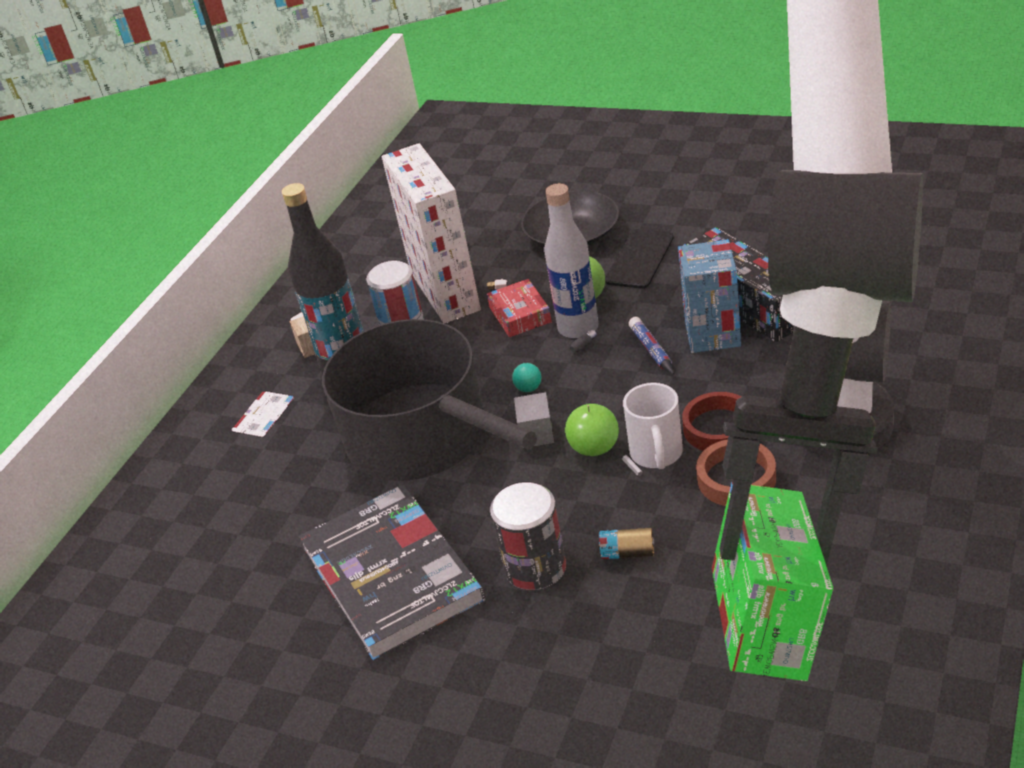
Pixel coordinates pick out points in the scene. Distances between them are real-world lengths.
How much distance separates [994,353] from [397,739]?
0.923 meters

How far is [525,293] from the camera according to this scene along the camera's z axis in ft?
6.410

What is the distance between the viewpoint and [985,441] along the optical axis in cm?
161.2

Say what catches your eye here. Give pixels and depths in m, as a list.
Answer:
- mug (656, 432): 1.608 m

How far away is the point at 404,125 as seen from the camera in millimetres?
2536

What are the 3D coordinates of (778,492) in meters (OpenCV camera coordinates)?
(0.240, 0.098, 1.187)

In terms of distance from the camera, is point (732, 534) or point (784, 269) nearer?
point (784, 269)

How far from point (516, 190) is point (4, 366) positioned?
1675 millimetres

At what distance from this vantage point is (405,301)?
188.1cm

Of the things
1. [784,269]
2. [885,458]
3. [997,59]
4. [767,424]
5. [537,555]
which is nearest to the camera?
[784,269]

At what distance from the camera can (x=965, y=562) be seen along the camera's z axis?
4.836 ft

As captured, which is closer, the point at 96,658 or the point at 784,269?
the point at 784,269

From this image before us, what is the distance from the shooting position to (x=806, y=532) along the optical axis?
112.7cm

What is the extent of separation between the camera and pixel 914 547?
150.2 centimetres

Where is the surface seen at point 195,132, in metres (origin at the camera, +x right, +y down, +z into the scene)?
(-0.988, -0.785, 4.118)

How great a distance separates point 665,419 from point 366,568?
15.97 inches

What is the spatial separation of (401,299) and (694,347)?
0.418m

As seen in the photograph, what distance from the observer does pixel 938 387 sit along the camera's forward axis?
5.576 feet
